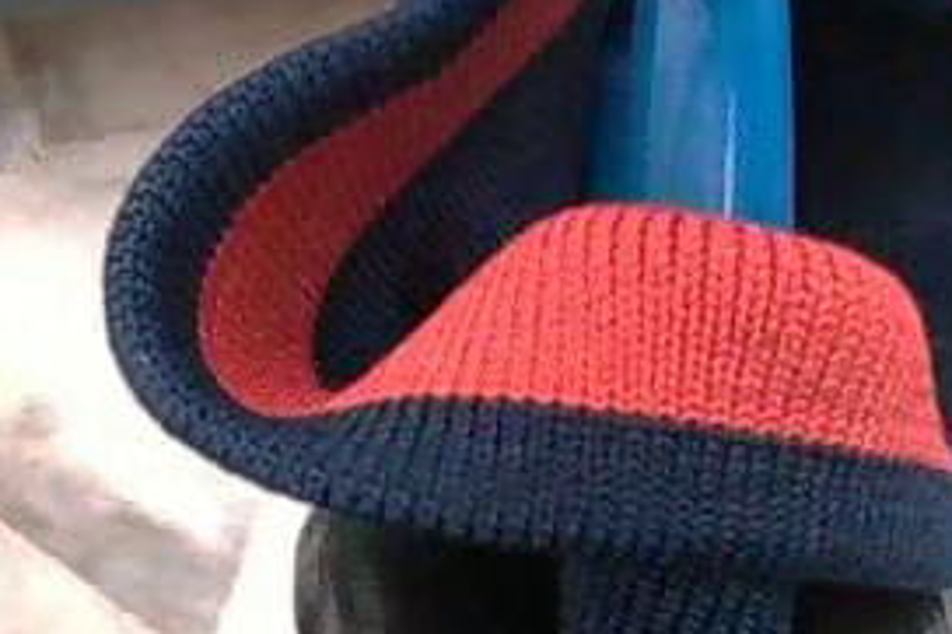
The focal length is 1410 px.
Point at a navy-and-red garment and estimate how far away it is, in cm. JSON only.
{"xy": [376, 299], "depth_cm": 8.9}
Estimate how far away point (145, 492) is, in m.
0.912
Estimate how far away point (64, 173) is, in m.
1.045
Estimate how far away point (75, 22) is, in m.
1.115
